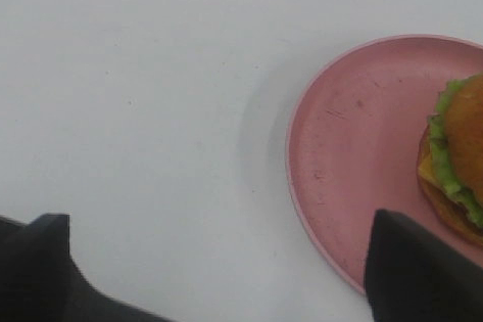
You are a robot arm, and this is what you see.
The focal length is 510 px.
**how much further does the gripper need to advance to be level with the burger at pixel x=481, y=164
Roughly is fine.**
6 inches

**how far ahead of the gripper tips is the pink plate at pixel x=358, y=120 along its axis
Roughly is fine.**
10 inches

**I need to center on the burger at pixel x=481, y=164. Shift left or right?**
Right

